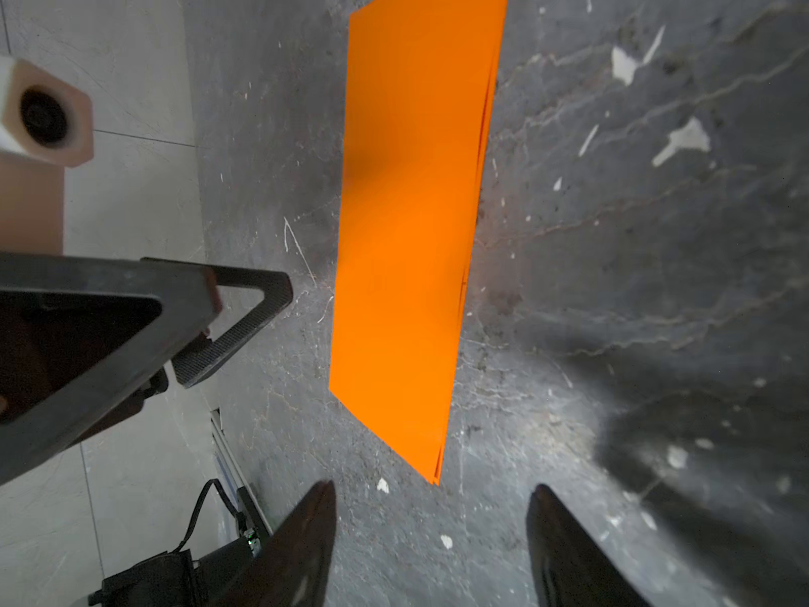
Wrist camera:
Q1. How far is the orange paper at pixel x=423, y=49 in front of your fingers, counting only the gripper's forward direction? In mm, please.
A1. 103 mm

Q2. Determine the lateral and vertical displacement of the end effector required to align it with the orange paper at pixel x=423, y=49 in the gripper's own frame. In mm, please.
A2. left 1 mm, then up 112 mm

